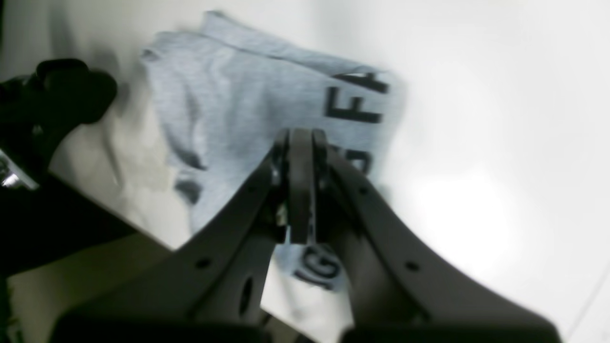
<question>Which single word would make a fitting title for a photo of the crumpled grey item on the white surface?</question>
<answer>Laundry</answer>
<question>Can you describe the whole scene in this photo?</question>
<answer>A crumpled grey cloth item with dark lettering lies on a plain white surface, seen from above. A dark gripper reaches in from the bottom edge over the cloth, and another black device is visible at the left. Beyond the surface's edge at the lower left, the background is dim and blurry.</answer>
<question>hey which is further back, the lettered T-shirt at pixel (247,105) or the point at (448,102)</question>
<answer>the lettered T-shirt at pixel (247,105)</answer>
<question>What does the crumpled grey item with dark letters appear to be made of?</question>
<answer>Soft fabric</answer>
